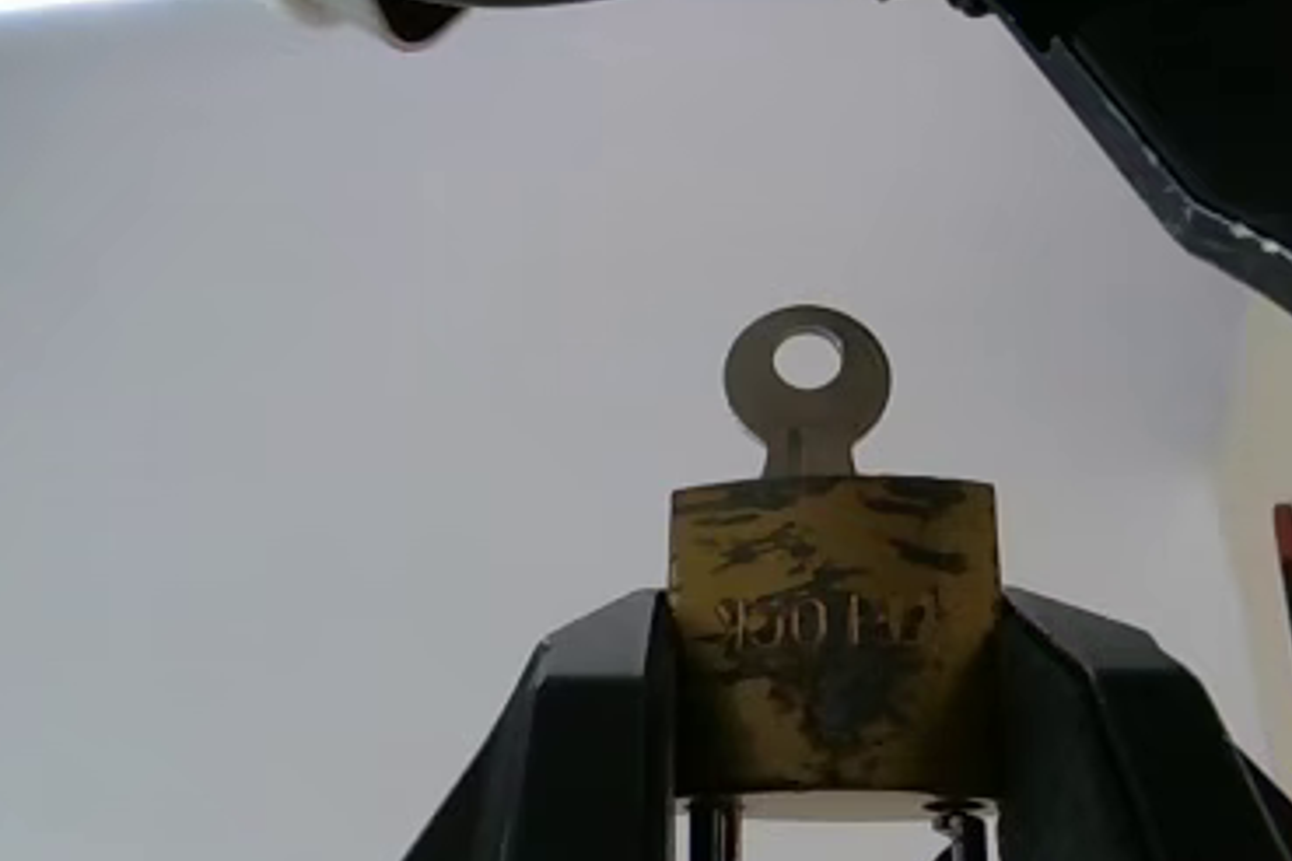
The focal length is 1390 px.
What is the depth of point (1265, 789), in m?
0.073
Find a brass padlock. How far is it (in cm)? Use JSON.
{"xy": [835, 596], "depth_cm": 9.5}
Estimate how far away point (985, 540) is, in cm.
9.9
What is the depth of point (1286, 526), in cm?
66.5
